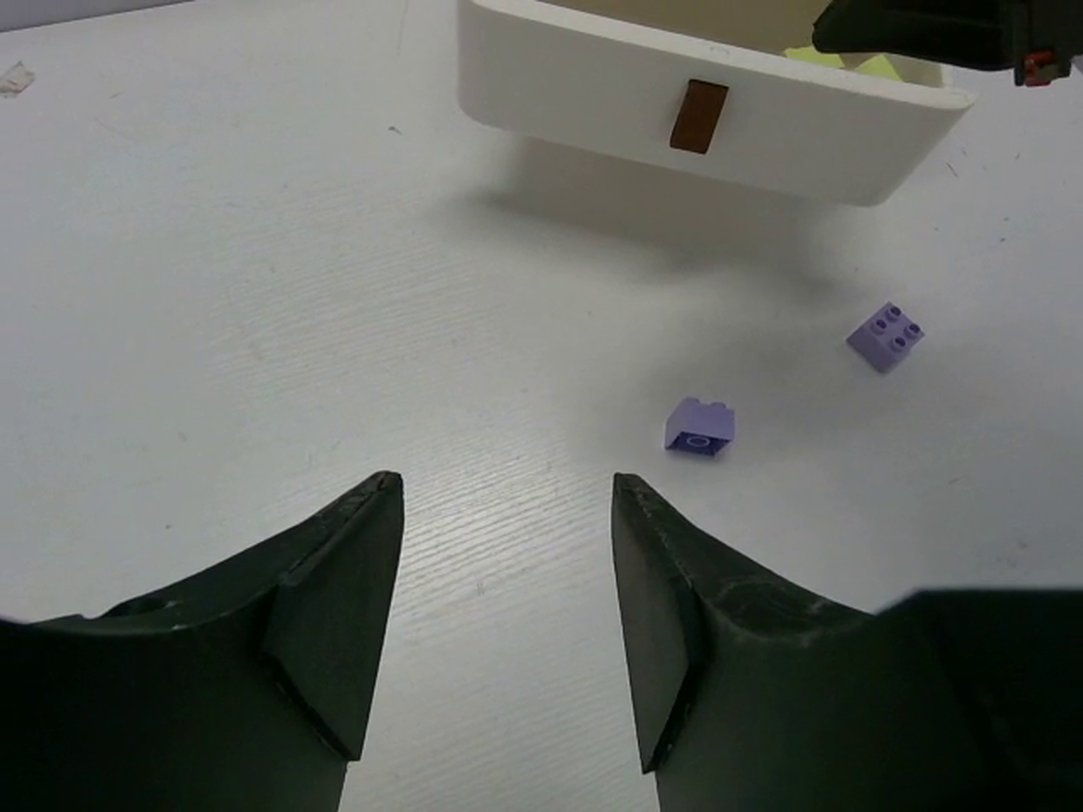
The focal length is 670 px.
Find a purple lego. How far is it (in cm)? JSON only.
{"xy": [885, 339], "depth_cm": 42.5}
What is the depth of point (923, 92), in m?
0.330
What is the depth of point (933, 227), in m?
0.493
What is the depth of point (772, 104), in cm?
34.3
